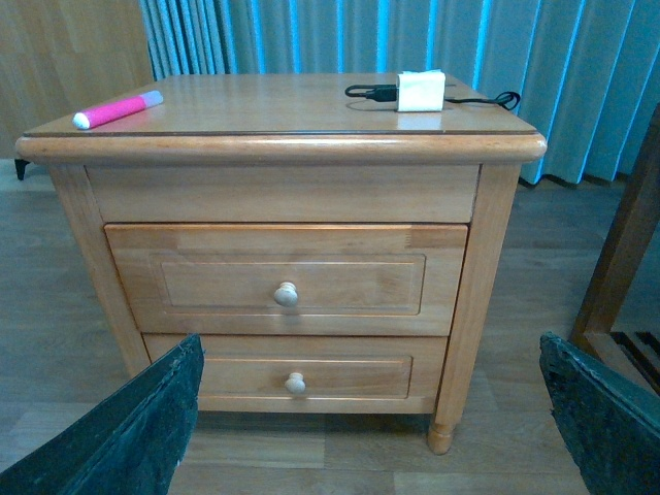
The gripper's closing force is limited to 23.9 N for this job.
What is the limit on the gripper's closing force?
The closing force is limited to 23.9 N.
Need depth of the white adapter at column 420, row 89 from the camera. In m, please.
The depth of the white adapter at column 420, row 89 is 0.421 metres.
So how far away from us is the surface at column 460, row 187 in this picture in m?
From the lens, the surface at column 460, row 187 is about 0.388 metres away.
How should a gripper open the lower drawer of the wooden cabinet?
Grip its round knob securely and pull straight outward.
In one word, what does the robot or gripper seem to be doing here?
Approaching
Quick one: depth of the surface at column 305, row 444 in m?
The camera sees the surface at column 305, row 444 at a depth of 0.646 metres.
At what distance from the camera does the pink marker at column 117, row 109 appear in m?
The pink marker at column 117, row 109 appears at a camera distance of 0.415 metres.
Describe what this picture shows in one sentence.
Two dark gripper fingers are in front of a wooden cabinet with drawers, with a pink marker-like stick and a white block with a black cable on top.
